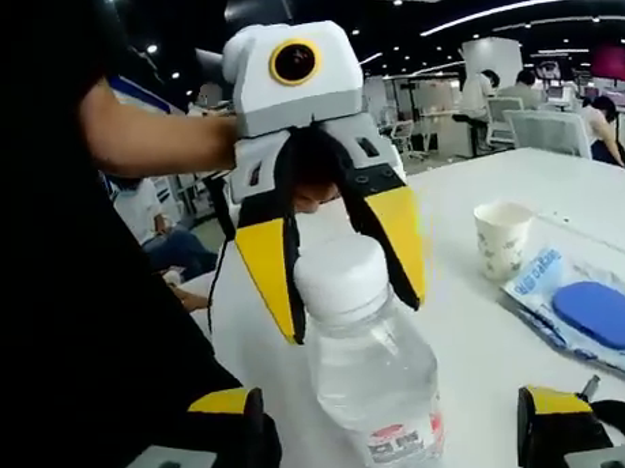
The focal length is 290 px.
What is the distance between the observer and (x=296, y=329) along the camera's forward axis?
0.091 meters

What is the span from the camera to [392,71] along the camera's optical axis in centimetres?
515.2

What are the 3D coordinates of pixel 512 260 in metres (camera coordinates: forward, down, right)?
(0.279, 0.027, 0.233)

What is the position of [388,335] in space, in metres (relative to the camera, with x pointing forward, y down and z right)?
(0.094, 0.035, 0.026)

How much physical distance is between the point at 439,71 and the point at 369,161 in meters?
6.121

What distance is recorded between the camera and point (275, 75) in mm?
138

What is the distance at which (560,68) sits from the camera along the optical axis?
2.039 meters

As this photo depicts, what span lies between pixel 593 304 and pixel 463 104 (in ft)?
11.737

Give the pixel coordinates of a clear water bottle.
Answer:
(373,381)

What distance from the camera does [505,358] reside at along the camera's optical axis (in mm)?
205

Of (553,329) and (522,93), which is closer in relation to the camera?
(553,329)

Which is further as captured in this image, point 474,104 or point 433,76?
point 433,76

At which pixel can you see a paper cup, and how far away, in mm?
(503, 238), 274 mm

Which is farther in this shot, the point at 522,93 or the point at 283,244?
the point at 522,93

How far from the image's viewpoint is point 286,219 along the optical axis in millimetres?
119

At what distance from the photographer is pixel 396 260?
98mm

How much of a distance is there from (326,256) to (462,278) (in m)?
0.310

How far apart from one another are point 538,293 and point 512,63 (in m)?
5.357

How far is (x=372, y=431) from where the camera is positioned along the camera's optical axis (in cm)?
10.0
